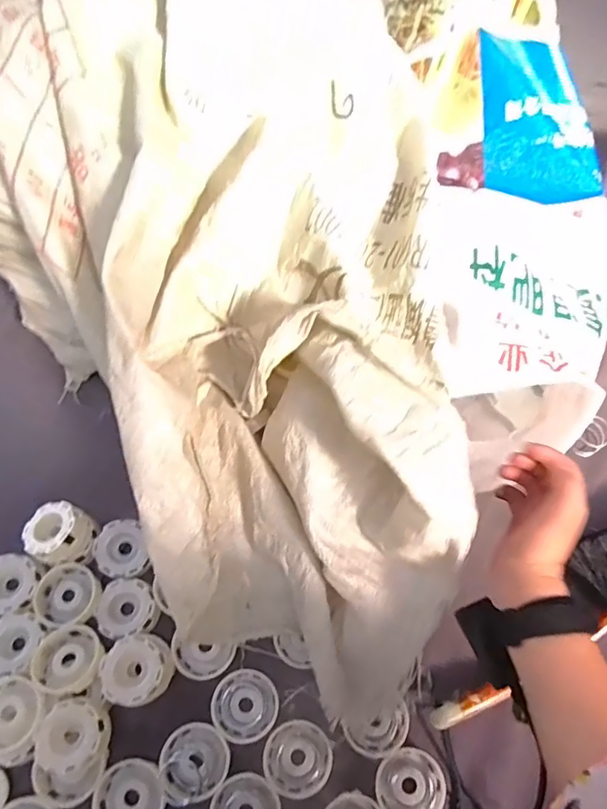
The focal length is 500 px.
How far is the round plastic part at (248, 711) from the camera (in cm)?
48.4
